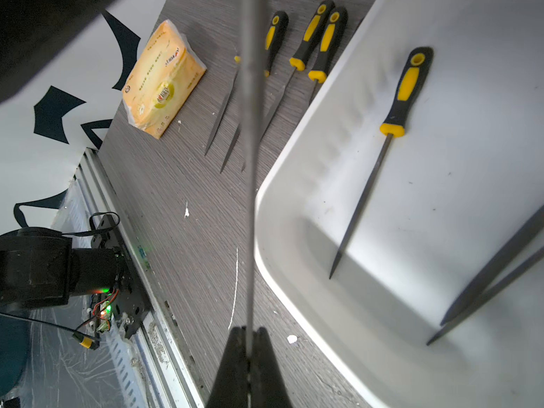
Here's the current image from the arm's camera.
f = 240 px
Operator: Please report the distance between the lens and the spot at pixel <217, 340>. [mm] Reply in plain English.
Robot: Roughly 250 mm.
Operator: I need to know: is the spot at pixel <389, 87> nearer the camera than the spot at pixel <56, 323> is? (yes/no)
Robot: yes
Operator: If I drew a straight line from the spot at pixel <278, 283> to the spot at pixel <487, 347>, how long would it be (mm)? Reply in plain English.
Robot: About 125 mm apart.
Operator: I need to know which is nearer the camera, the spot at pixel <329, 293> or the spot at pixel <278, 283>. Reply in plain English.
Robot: That would be the spot at pixel <278, 283>.
